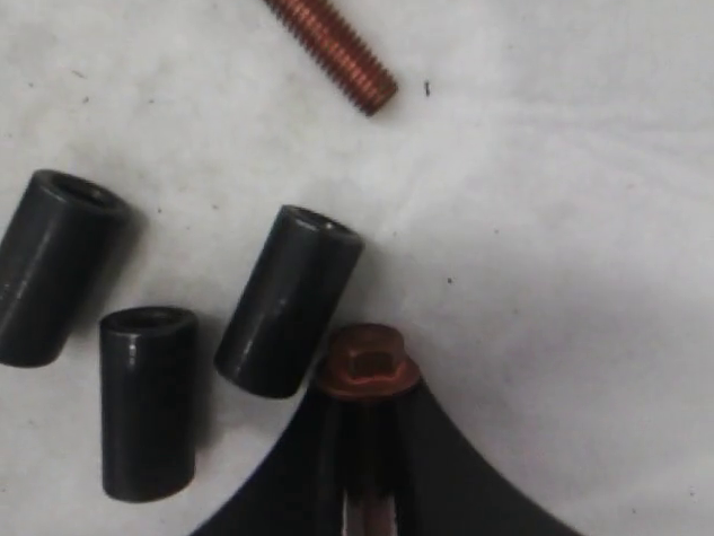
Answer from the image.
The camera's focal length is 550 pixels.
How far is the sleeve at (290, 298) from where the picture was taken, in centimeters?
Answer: 10.0 cm
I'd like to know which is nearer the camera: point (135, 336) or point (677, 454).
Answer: point (135, 336)
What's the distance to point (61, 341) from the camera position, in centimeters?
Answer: 10.5 cm
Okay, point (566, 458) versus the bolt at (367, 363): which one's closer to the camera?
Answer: the bolt at (367, 363)
